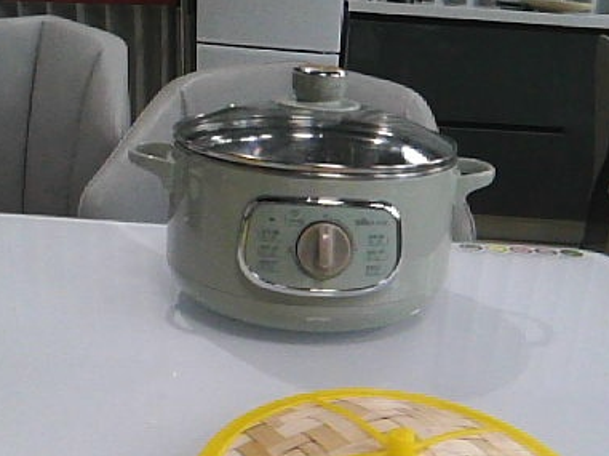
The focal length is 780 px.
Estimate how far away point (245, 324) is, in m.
0.651
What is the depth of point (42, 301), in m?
0.669
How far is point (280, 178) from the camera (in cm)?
56.2
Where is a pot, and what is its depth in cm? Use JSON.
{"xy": [317, 205], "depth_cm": 56.3}
